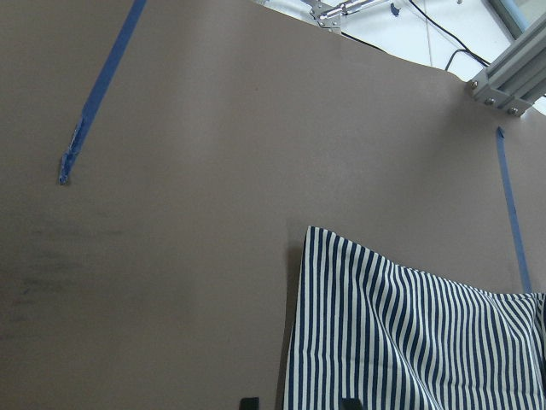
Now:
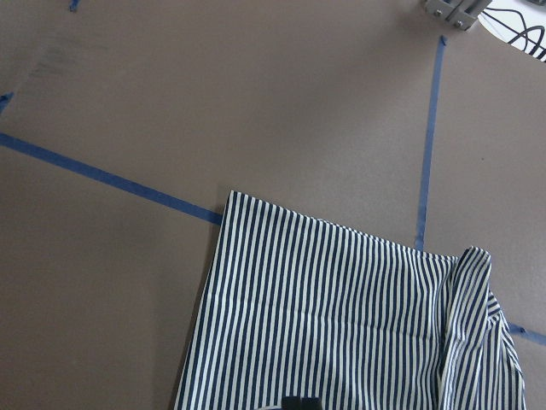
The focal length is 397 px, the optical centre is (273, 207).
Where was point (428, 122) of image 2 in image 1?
[517, 243]
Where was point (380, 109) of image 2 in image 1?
[463, 240]
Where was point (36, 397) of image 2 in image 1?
out of view
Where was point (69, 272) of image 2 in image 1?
out of view
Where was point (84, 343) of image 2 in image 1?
out of view
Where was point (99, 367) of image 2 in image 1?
out of view
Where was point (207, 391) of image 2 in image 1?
out of view
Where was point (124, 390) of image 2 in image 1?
out of view
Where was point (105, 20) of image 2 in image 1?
[111, 190]
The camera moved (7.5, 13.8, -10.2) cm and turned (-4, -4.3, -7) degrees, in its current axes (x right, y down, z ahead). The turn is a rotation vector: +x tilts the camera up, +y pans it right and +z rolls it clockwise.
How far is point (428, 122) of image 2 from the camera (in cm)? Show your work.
Match in image 1: (517, 243)
Lens distortion: small
Corrected for the turn = (517, 243) rotated by (4, 4.3, 7) degrees = (553, 249)
Parallax in y = 249 - 122 = 127 px
Pixels from centre = 249 - 207 = 42 px
Depth = (focal length * move down - pixels from centre * move ahead) / parallax = (397 * 13.8 - 42 * (-10.2)) / 127 = (5478.6 - (-428.4)) / 127 = 5907 / 127 = 46.5 cm
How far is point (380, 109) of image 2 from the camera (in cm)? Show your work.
Match in image 1: (463, 240)
Lens distortion: small
Corrected for the turn = (463, 240) rotated by (4, 4.3, 7) degrees = (496, 239)
Parallax in y = 239 - 109 = 130 px
Pixels from centre = 239 - 207 = 32 px
Depth = (focal length * move down - pixels from centre * move ahead) / parallax = (397 * 13.8 - 32 * (-10.2)) / 130 = (5478.6 - (-326.4)) / 130 = 5805 / 130 = 44.7 cm
